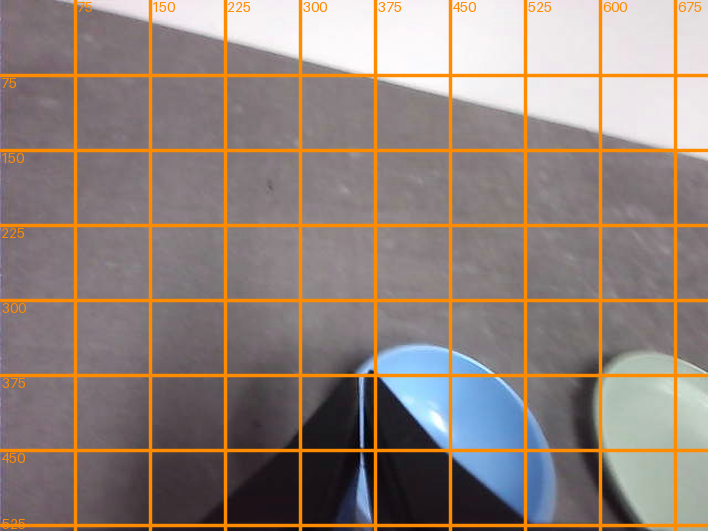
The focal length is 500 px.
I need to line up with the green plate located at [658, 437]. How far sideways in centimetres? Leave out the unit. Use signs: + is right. 24.4
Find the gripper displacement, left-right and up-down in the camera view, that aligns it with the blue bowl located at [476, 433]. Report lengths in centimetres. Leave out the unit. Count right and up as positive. [7.8, -16.2]
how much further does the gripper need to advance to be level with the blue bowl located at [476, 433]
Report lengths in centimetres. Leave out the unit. 18.4
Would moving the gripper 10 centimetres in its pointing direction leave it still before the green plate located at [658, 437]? yes
